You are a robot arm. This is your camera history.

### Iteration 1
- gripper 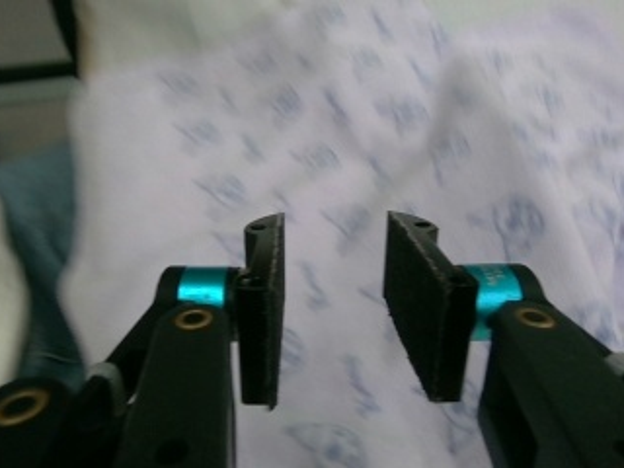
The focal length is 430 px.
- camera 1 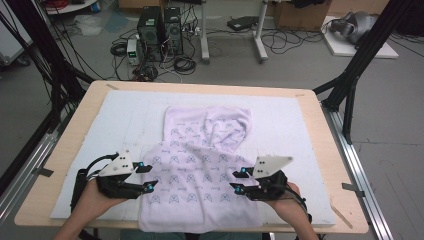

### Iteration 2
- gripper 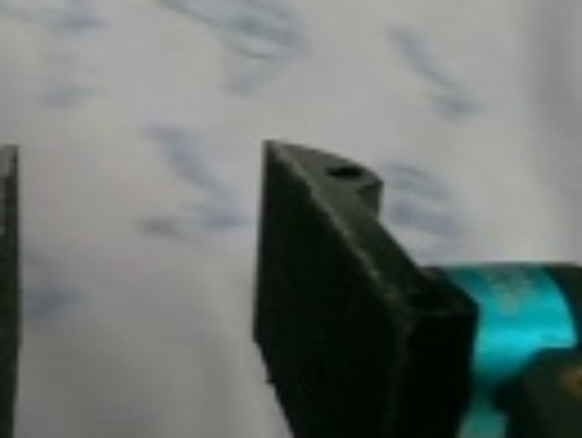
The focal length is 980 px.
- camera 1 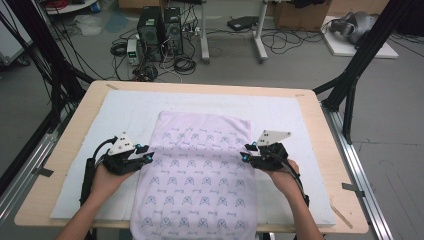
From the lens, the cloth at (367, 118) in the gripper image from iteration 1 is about 28.8 cm away.
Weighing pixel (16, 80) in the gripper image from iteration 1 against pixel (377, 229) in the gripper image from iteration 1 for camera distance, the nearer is pixel (377, 229) in the gripper image from iteration 1.
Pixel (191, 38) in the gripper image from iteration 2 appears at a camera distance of 20.7 cm.
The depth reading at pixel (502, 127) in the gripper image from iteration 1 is 26.1 cm.
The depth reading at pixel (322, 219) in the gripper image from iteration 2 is 9.3 cm.
